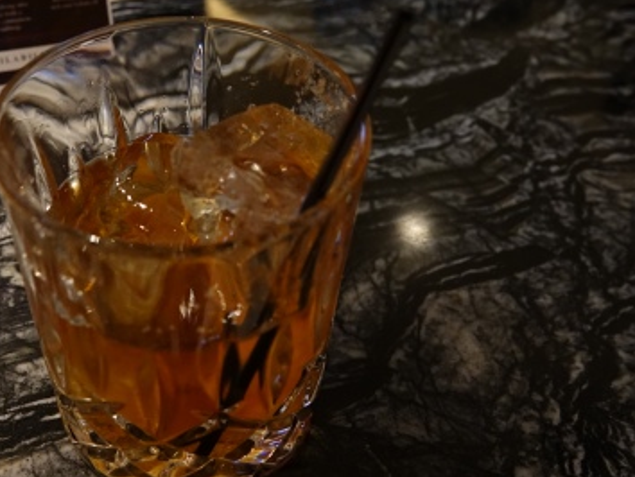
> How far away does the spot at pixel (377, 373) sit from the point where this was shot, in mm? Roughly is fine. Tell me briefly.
379 mm.
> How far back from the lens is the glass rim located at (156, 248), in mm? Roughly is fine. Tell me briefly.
Its depth is about 299 mm.
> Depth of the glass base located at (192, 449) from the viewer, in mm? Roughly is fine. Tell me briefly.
334 mm, roughly.
